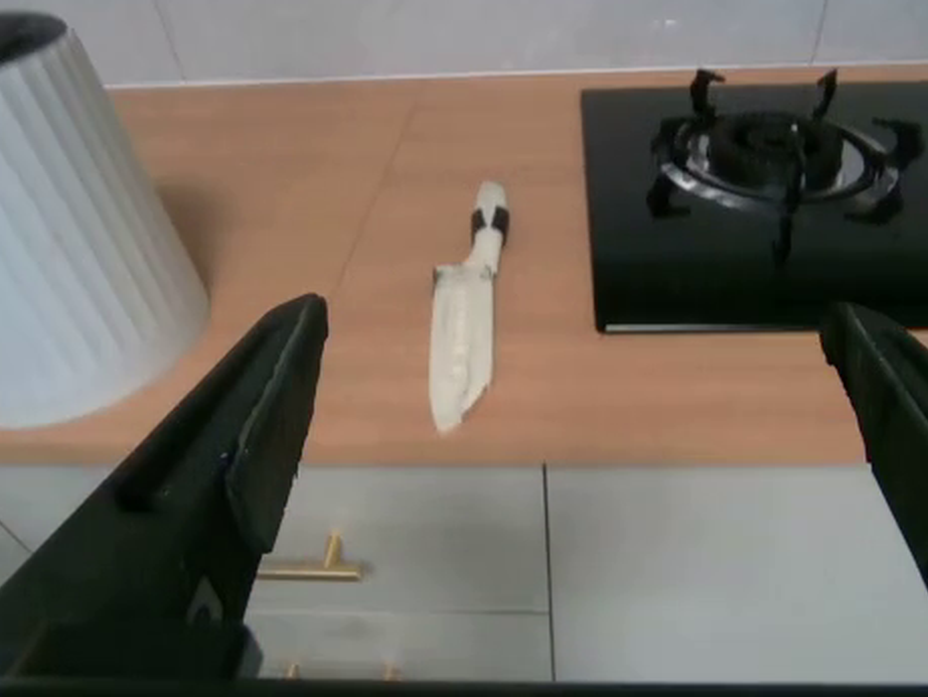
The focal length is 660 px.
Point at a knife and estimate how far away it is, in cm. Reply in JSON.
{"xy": [468, 333], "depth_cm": 41.8}
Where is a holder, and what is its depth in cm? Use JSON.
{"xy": [21, 212], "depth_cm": 34.2}
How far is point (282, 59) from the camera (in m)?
0.832
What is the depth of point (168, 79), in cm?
86.1
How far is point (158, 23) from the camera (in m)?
0.818
